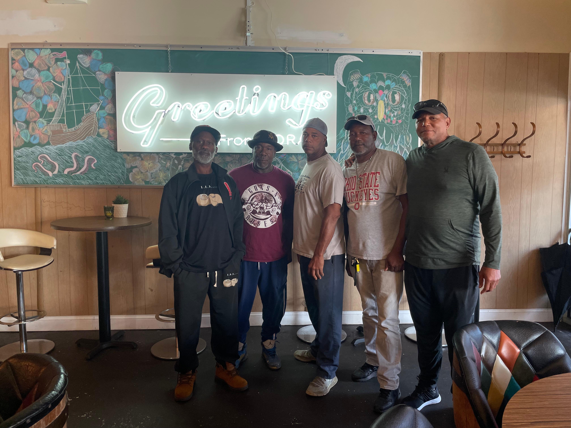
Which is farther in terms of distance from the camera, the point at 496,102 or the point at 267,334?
the point at 496,102

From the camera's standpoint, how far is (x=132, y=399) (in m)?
2.19

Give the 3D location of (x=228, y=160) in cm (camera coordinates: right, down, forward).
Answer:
(-54, -51, 318)

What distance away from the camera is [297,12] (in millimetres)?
3150

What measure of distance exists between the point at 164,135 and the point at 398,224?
2243mm

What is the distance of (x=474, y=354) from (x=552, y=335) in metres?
0.39

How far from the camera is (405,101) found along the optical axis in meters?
3.24

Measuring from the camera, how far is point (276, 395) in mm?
2223

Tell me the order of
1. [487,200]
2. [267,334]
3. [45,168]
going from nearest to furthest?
1. [487,200]
2. [267,334]
3. [45,168]

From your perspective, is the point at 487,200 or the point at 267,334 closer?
the point at 487,200

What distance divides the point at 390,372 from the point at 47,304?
3.16 meters

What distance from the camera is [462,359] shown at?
118 centimetres

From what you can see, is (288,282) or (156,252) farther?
(288,282)

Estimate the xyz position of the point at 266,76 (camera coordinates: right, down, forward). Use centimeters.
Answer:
(-18, -130, 313)

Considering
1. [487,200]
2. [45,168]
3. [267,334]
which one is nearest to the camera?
[487,200]

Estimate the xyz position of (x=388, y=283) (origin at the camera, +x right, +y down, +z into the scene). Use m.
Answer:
(0.66, 0.44, 2.12)

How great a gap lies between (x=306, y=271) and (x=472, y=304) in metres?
1.01

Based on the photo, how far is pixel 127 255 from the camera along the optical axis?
322 centimetres

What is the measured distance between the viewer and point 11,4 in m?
3.02

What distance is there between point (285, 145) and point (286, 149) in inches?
1.6

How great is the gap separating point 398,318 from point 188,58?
2.86 meters

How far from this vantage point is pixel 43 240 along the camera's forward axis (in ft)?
9.62

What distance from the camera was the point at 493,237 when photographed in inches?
73.6
